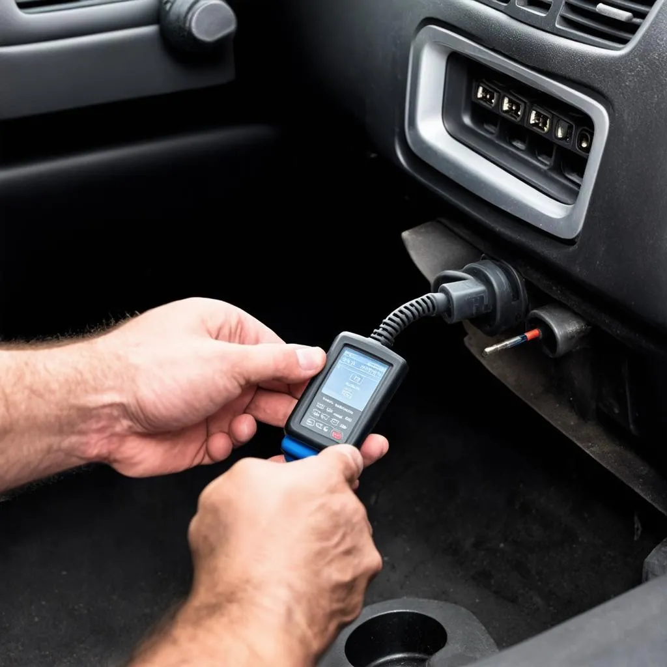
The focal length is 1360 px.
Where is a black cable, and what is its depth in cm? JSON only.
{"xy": [409, 316], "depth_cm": 86.8}
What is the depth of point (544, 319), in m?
0.89
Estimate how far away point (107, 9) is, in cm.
99.6
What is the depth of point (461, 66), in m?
0.91
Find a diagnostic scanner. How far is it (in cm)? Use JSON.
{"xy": [344, 397], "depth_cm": 82.1}
